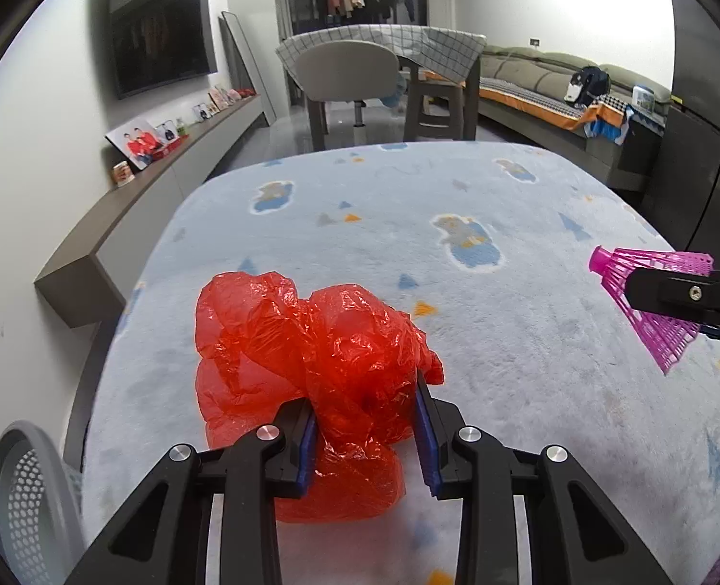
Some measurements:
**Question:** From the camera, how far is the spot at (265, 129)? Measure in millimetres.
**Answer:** Approximately 2577 millimetres

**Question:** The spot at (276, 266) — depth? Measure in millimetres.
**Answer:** Approximately 251 millimetres

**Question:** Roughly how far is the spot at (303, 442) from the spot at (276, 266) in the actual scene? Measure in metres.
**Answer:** Approximately 0.20 metres

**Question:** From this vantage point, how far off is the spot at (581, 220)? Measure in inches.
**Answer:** Approximately 11 inches

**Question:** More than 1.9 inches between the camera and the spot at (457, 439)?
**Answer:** Yes

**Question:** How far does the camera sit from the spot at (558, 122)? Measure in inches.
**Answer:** Approximately 47 inches

